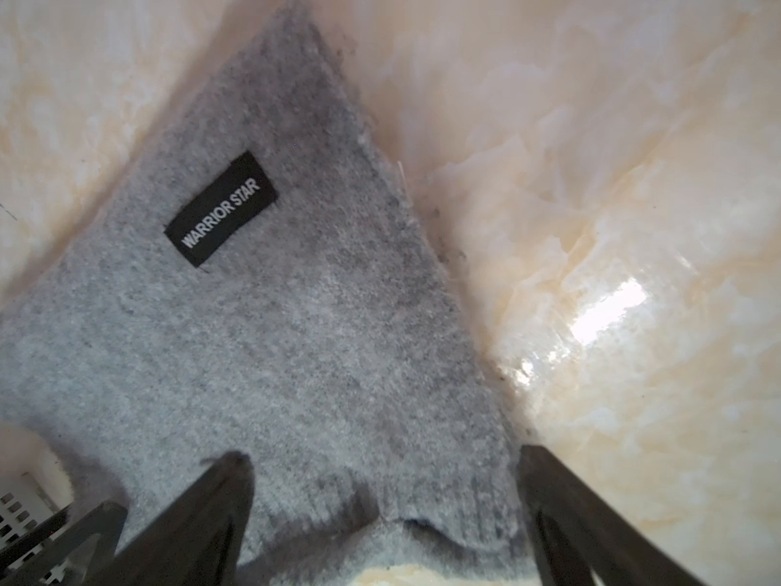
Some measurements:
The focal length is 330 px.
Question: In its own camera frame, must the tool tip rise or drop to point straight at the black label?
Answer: up

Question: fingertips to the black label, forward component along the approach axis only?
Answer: 0.081 m

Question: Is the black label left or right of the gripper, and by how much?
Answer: left by 0.069 m

